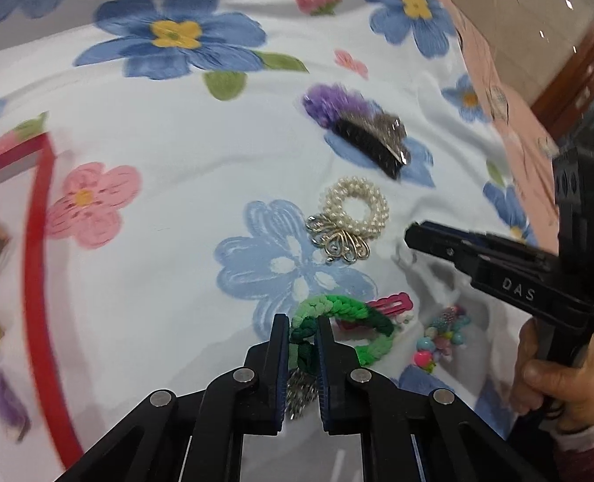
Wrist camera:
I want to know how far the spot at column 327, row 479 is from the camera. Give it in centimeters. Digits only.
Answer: 10.6
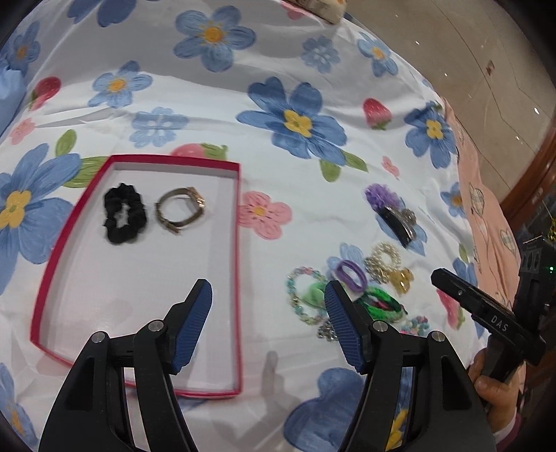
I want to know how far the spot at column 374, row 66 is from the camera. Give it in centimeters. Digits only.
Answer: 43.6
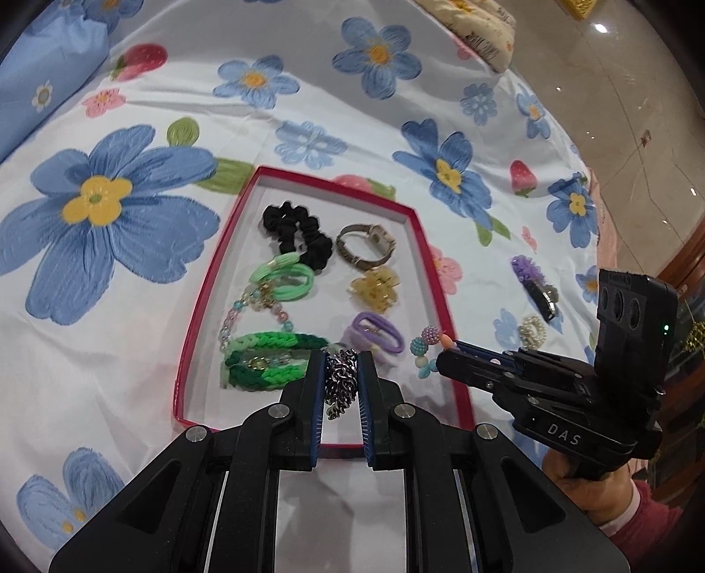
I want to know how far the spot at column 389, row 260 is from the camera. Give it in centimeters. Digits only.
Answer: 30.5
